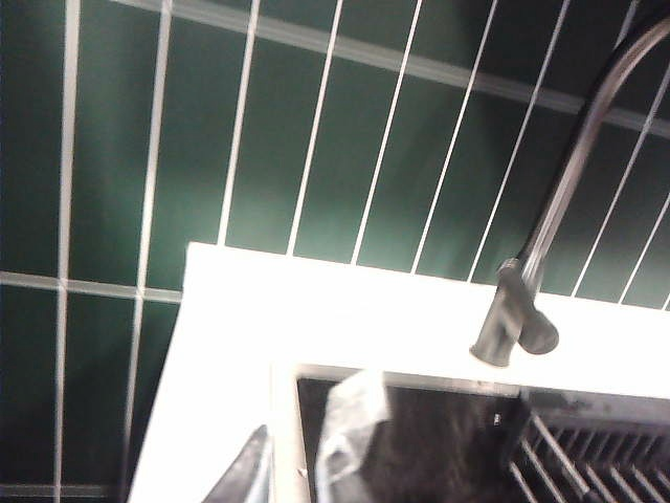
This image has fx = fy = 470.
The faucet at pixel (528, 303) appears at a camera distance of 17.7in.
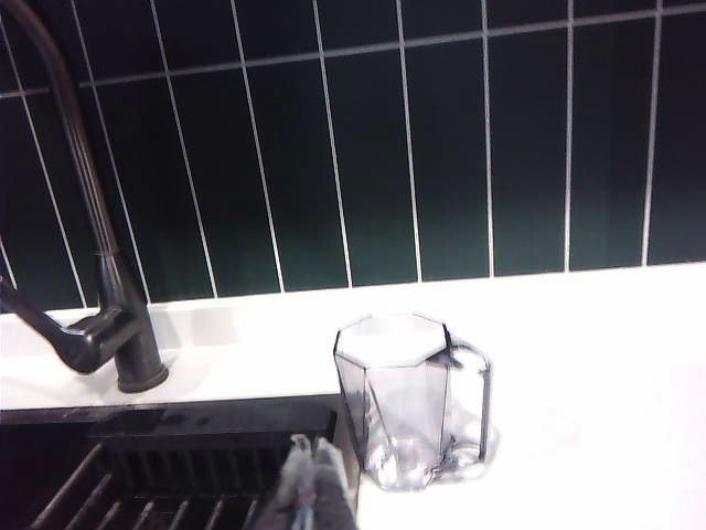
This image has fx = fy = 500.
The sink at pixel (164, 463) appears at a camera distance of 17.2in.
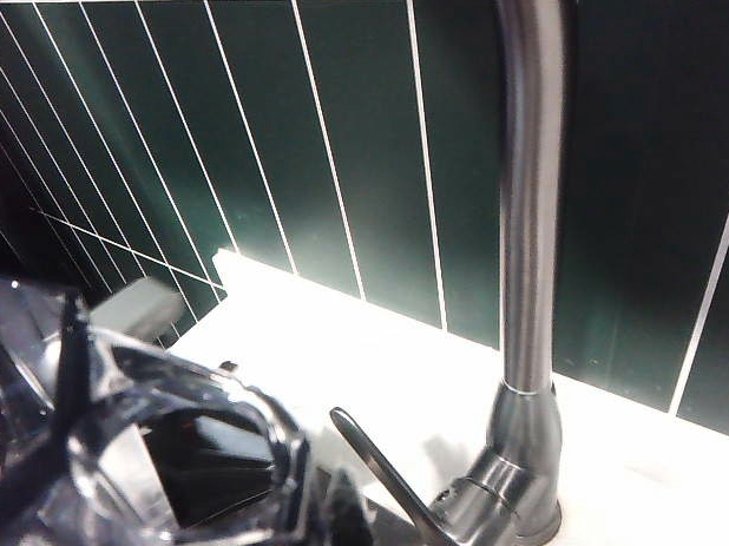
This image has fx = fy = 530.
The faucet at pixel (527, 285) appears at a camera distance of 8.5in.
